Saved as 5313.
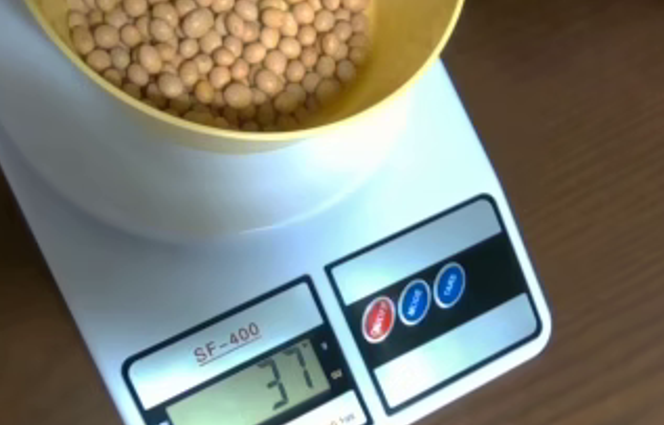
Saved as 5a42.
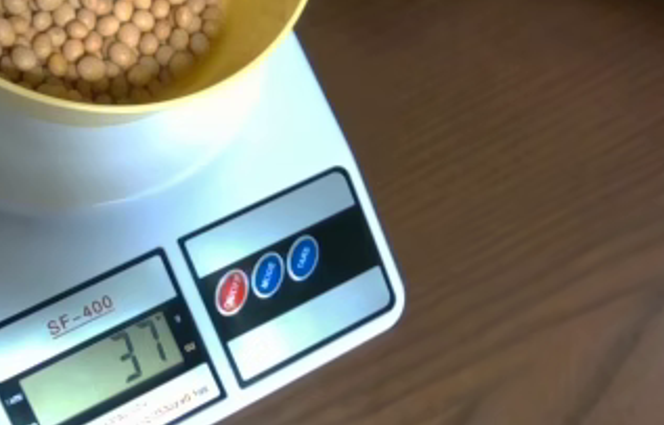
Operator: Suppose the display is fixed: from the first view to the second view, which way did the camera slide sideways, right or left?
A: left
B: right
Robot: B: right
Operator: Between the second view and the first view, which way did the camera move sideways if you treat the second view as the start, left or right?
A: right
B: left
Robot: B: left
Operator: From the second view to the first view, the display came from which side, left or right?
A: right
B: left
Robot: B: left
